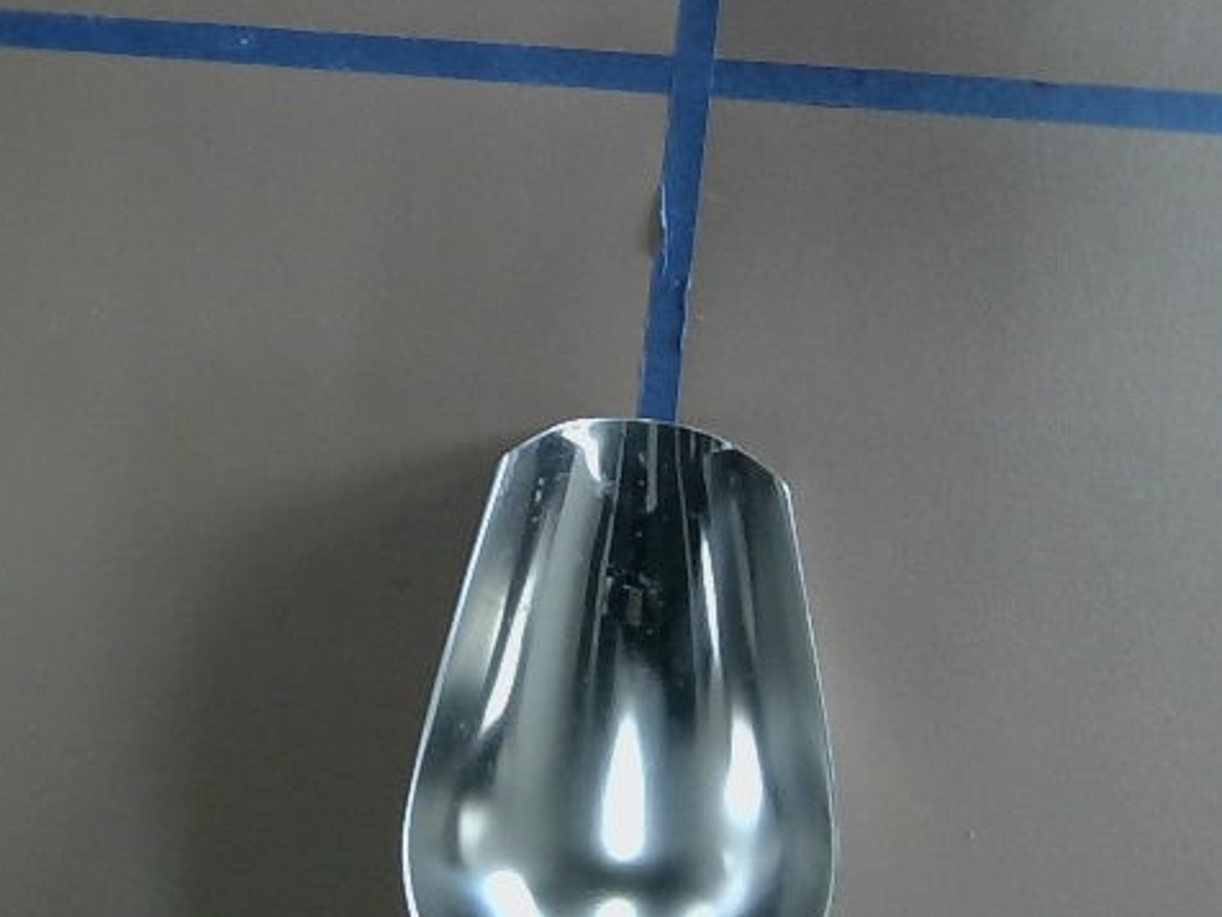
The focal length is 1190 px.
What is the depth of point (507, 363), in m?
0.307
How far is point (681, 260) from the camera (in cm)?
30.3
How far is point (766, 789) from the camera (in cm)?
27.4
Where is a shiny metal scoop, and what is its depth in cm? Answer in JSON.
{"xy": [625, 848], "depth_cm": 27.7}
